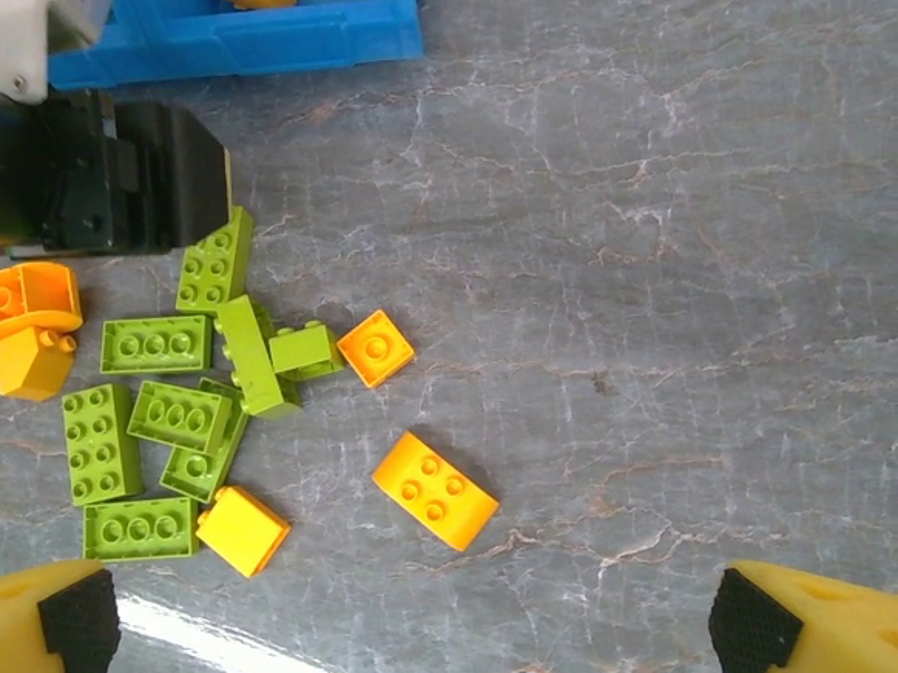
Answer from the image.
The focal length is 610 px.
How far must the end effector move forward until its tips are level with the orange brick located at x=435, y=490?
A) 32cm
B) 18cm
Answer: B
The orange brick located at x=435, y=490 left of the gripper?
A) No
B) Yes
Answer: A
